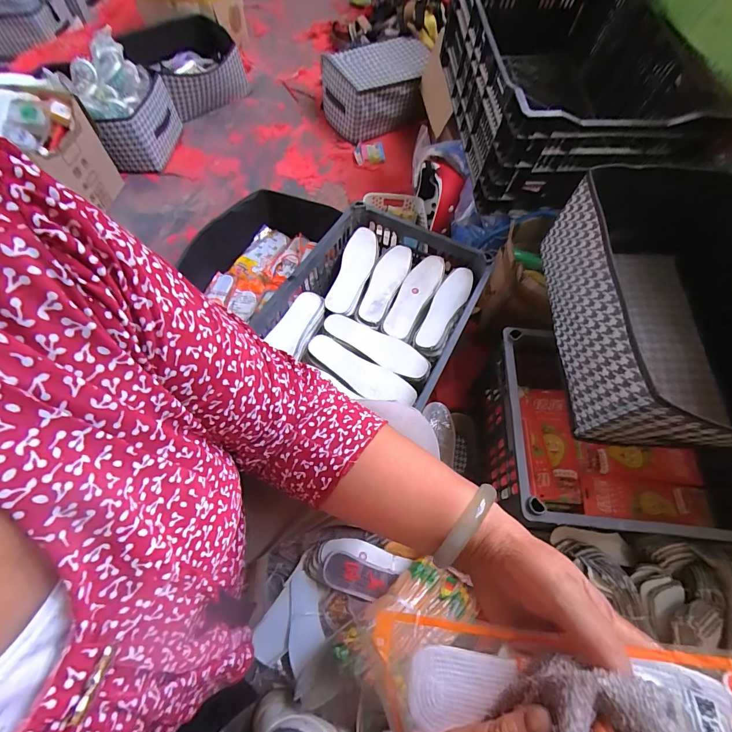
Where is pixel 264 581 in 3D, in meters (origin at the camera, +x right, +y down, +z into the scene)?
(-0.195, 0.413, 0.703)

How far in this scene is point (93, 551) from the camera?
180 mm

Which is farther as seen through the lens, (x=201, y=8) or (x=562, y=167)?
(x=201, y=8)

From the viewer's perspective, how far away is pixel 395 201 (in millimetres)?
1162

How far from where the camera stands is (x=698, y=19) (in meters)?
0.74

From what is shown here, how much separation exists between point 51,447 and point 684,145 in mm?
1022

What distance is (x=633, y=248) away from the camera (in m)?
0.74

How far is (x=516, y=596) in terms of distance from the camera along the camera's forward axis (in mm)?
238

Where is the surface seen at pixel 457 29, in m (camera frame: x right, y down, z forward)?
(0.227, -0.834, 0.909)

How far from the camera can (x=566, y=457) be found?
30.67 inches

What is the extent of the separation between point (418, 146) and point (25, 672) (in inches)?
51.41

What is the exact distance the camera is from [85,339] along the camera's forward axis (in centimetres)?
17.1

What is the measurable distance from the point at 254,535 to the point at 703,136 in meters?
1.02

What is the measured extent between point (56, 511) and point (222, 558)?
5.11 inches

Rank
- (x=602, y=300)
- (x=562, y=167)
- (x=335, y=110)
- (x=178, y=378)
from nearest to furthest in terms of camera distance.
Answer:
(x=178, y=378), (x=602, y=300), (x=562, y=167), (x=335, y=110)

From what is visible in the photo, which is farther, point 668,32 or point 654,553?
point 668,32

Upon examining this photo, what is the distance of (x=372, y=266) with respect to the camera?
822 millimetres

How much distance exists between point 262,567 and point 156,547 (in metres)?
0.60

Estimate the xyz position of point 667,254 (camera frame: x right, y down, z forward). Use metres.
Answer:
(0.613, -0.227, 0.745)

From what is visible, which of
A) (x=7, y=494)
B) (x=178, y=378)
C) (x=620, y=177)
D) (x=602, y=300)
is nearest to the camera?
(x=7, y=494)

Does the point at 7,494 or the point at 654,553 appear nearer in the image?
the point at 7,494

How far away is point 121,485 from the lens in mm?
189

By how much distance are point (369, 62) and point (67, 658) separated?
73.60 inches
